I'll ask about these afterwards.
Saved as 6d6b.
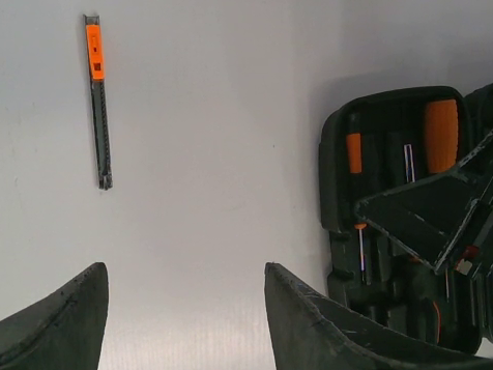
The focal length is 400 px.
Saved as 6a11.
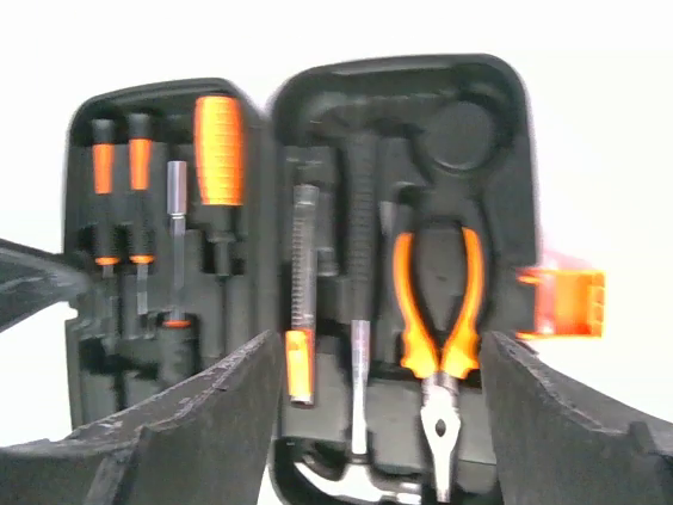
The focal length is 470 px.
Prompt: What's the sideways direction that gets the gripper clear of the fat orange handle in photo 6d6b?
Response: Left.

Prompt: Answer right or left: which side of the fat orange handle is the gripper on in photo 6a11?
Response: Right.

